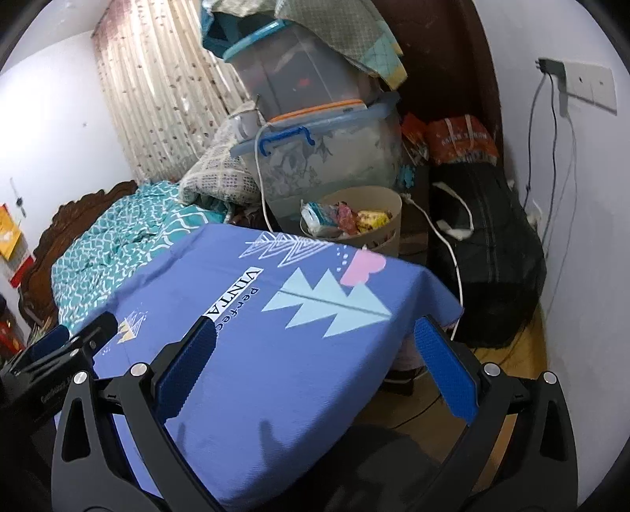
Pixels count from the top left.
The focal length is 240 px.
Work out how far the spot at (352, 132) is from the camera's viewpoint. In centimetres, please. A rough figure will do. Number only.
50
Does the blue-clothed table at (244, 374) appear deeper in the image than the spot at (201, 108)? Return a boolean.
false
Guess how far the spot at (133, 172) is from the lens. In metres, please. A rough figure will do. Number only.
1.90
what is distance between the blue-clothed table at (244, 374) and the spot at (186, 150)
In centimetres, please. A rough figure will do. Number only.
180
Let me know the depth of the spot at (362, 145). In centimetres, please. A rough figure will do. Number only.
52
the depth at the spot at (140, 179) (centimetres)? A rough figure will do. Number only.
194
